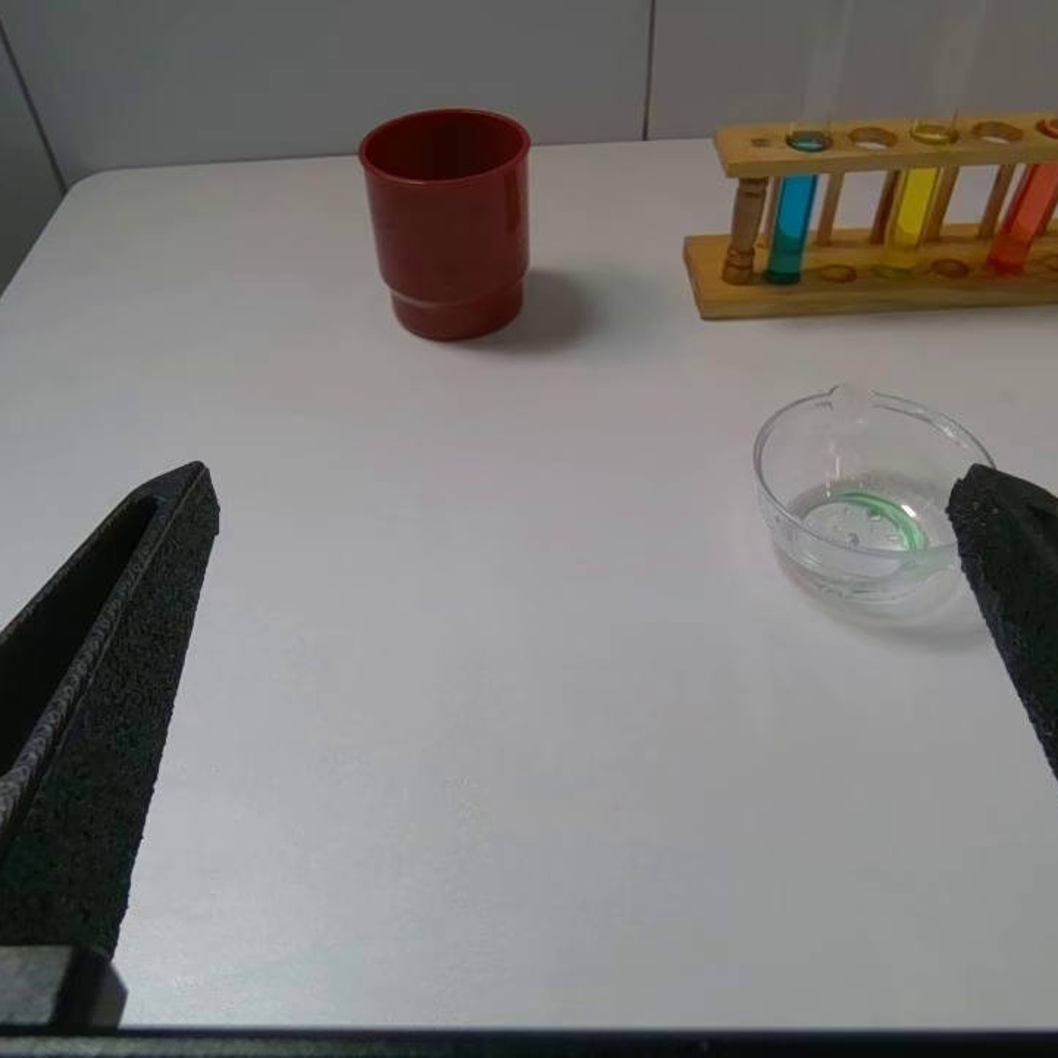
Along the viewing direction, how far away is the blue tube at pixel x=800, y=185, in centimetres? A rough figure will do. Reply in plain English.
The blue tube at pixel x=800, y=185 has a depth from the camera of 45 centimetres.
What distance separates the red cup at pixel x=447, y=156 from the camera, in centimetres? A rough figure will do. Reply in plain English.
Looking through the camera, the red cup at pixel x=447, y=156 is about 49 centimetres away.
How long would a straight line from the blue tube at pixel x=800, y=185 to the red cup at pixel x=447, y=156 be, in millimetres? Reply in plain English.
The distance of the blue tube at pixel x=800, y=185 from the red cup at pixel x=447, y=156 is about 177 millimetres.
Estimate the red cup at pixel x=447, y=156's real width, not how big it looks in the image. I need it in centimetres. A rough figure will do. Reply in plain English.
The physical width of the red cup at pixel x=447, y=156 comes out to 7 centimetres.
